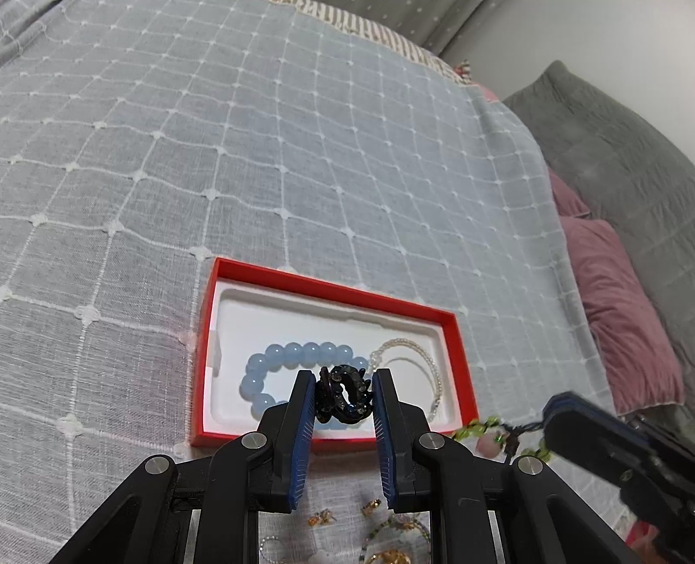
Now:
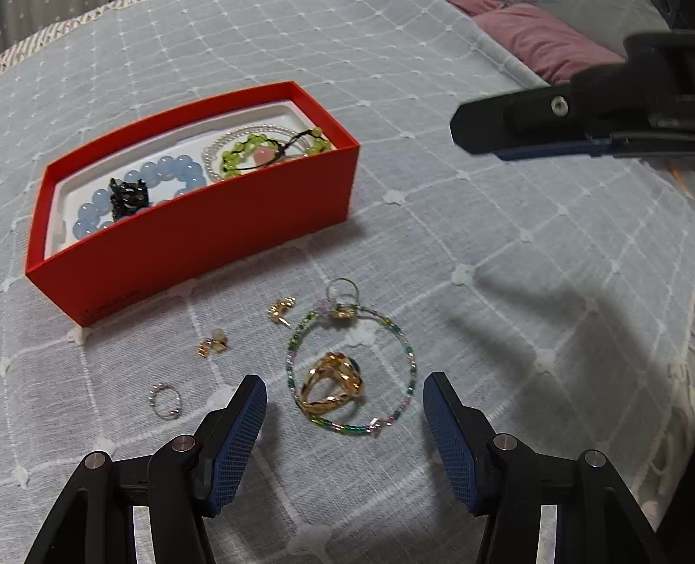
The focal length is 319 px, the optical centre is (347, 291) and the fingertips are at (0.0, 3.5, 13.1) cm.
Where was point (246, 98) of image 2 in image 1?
[417, 310]
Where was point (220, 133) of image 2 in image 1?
[383, 332]
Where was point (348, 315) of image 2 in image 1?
[410, 525]
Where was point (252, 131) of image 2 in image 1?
[407, 346]
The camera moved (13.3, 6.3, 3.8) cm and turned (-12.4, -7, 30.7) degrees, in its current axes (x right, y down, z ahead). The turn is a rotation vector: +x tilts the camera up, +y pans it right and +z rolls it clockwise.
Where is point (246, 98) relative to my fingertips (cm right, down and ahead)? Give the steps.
In image 1: (417, 310)
Lens distortion: too large to triangulate
Depth ≈ 17.7 cm
Right of the camera ≈ -6.7 cm
Down from the camera ≈ -12.9 cm
From the fingertips = (right, down, depth) − fingertips = (-6.7, -12.9, 17.7) − (0.0, 3.5, 13.1) = (-6.7, -16.4, 4.6) cm
Between the fingers? no
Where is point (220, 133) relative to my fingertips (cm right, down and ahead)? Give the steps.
In image 1: (383, 332)
Lens distortion: too large to triangulate
Depth ≈ 17.4 cm
Right of the camera ≈ -8.2 cm
Down from the camera ≈ -10.1 cm
From the fingertips = (right, down, depth) − fingertips = (-8.2, -10.1, 17.4) − (0.0, 3.5, 13.1) = (-8.2, -13.6, 4.3) cm
Between the fingers? no
